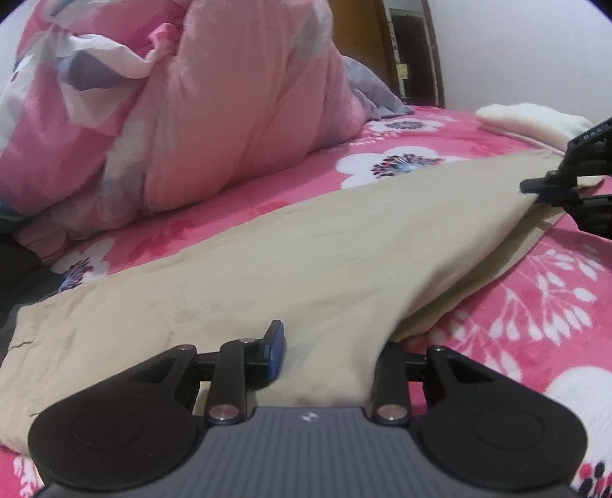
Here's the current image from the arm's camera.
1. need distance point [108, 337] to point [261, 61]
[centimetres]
~38.1 centimetres
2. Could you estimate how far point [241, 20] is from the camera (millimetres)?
It's roughly 269 millimetres from the lens.
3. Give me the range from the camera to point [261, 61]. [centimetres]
About 32.3 centimetres.
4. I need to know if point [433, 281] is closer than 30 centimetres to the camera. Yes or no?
Yes.
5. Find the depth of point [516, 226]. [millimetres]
I'd estimate 208 millimetres.
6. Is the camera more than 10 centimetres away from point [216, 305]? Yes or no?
Yes.
